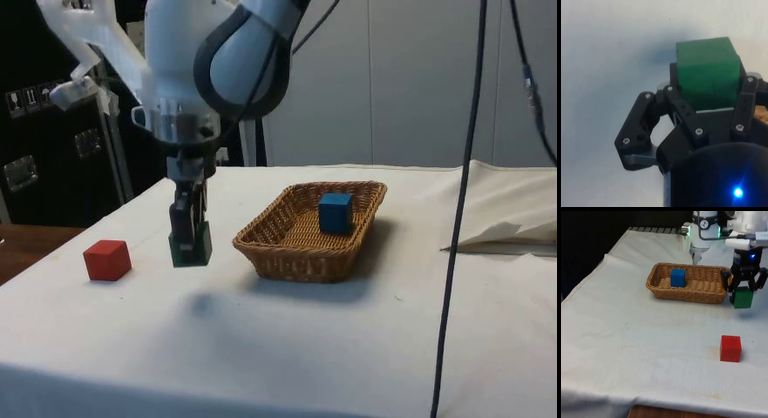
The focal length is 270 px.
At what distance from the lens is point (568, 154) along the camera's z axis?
401 millimetres

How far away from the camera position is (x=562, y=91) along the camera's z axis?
1.122 ft

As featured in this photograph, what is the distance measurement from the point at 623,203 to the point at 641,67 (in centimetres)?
25.6

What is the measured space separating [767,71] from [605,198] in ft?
1.06

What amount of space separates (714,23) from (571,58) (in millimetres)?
167

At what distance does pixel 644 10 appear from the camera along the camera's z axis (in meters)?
0.29

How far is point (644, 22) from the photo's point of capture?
0.965 feet

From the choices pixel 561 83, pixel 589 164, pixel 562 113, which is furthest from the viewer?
pixel 589 164

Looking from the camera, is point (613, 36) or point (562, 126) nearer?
point (613, 36)

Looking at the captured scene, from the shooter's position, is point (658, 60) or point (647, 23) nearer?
point (647, 23)

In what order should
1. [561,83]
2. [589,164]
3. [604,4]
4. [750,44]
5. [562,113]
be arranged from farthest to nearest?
[589,164], [562,113], [561,83], [750,44], [604,4]

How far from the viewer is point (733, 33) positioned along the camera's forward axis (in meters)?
0.30

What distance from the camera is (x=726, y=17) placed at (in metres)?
0.29

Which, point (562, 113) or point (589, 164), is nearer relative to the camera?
point (562, 113)

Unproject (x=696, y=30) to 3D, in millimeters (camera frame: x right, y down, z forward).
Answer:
(35, -80, 299)

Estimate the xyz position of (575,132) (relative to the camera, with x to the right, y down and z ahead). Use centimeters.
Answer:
(-12.2, 3.9, 37.7)

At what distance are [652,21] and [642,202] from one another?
307 millimetres

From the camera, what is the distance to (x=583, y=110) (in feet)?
1.17

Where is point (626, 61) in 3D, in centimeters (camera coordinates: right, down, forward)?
(-4.4, -5.0, 31.9)

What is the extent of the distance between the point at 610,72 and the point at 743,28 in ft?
0.53

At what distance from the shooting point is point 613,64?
32.2cm

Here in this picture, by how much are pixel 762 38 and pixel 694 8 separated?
0.274 feet

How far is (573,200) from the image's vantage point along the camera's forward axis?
0.46 metres
